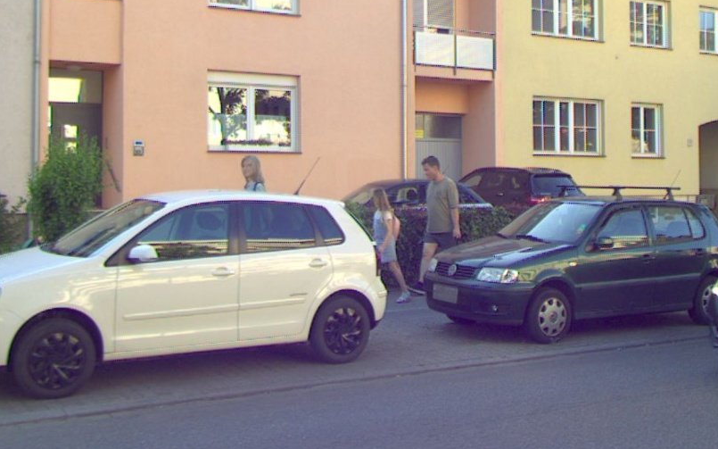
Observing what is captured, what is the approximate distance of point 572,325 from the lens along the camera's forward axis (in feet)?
31.2

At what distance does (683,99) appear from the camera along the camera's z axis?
26.1m

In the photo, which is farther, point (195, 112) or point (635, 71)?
point (635, 71)

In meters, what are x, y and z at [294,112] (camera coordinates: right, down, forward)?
(-1.46, -2.45, 19.84)

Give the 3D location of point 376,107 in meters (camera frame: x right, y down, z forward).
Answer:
(0.44, -2.69, 20.80)

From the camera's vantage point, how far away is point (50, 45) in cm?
1718

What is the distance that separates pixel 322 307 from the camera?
7.78m

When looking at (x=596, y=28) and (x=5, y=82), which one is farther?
(x=596, y=28)

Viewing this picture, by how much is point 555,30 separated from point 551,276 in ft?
52.1

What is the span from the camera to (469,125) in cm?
2332

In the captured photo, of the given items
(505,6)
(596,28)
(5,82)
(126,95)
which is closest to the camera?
(5,82)

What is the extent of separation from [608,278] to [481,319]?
146 centimetres

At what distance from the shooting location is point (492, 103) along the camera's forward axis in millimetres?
22548

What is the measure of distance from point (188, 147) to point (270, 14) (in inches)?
136

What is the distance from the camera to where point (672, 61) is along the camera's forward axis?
25.8 metres

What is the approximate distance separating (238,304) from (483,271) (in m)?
2.73

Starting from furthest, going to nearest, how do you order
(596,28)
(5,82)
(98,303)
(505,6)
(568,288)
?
(596,28), (505,6), (5,82), (568,288), (98,303)

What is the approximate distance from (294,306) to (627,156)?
63.7ft

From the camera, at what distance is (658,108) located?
25.6m

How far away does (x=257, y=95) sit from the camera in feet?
74.5

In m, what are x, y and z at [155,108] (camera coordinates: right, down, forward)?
(-4.23, -2.32, 18.14)

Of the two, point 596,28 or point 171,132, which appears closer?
point 171,132

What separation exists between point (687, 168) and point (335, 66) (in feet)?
39.9
